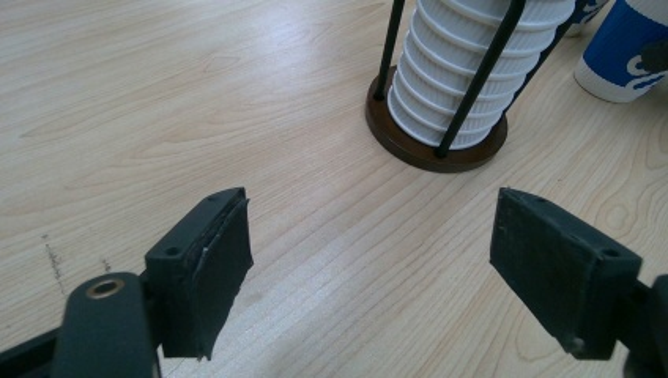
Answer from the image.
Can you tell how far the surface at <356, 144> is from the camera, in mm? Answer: About 245 mm.
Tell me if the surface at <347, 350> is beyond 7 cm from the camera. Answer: Yes.
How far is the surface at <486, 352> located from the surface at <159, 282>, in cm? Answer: Somewhere around 17.2 cm.
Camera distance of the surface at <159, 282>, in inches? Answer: The depth is 2.6 in.
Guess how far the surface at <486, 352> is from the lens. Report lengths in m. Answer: Around 0.177 m.
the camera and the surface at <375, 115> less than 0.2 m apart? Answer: No.
